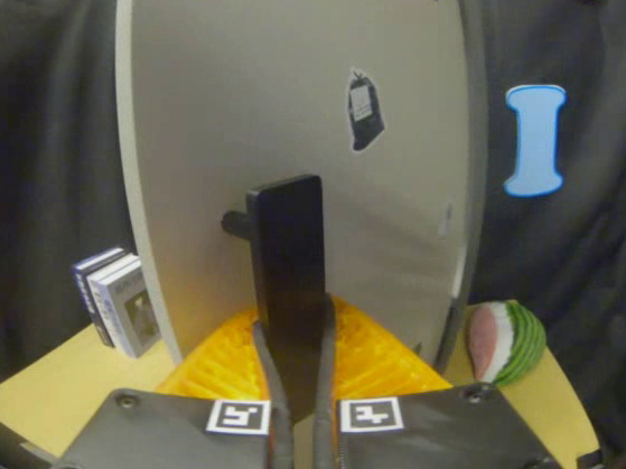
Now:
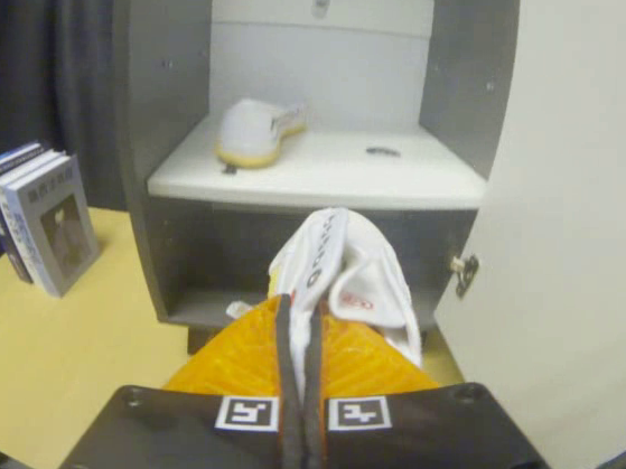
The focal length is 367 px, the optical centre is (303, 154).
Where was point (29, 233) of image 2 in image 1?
[115, 314]
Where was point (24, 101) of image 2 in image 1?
[104, 206]
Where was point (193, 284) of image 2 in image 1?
hidden
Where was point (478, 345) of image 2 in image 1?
hidden
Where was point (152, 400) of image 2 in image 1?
on the gripper
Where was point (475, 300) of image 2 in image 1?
hidden
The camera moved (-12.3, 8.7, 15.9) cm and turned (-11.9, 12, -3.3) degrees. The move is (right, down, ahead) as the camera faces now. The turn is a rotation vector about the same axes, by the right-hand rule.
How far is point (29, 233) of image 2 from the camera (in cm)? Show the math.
In image 1: (115, 314)
Lens distortion: too large to triangulate
Depth by eye: about 40.9 cm
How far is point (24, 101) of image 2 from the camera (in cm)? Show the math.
In image 1: (104, 206)
Lens distortion: too large to triangulate
Depth by eye: about 66.2 cm
